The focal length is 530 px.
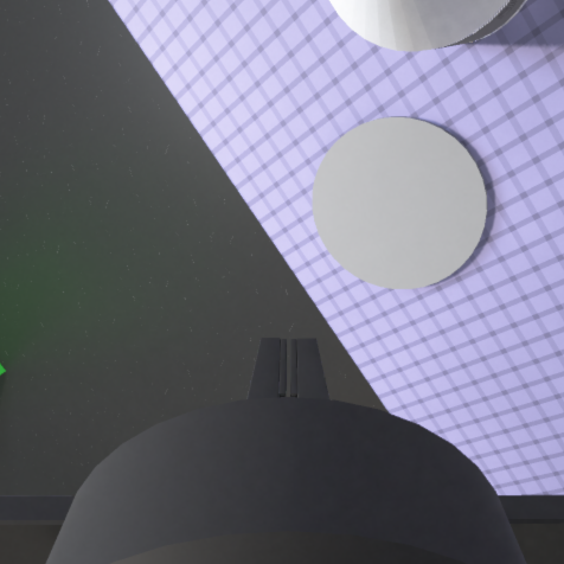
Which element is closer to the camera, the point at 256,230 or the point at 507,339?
the point at 507,339

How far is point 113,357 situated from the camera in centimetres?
167.3

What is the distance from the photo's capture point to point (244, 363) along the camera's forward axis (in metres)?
1.457

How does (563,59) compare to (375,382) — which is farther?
(375,382)

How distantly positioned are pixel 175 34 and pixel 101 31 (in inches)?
43.87

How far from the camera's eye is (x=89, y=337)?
1680mm

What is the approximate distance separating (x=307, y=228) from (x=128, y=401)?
158.7 centimetres

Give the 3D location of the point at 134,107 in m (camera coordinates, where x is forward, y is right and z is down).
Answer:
(1.277, -0.347, -0.411)

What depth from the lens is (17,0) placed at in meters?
1.294

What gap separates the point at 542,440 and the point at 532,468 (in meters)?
0.021

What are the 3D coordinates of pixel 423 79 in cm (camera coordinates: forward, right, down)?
(23.4, 6.2, -8.8)

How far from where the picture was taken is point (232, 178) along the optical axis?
0.293 metres

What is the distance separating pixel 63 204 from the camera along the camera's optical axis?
4.912 ft

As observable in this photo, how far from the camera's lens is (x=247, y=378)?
4.845 feet

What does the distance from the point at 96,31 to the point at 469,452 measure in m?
1.266

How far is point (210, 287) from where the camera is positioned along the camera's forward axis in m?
1.400
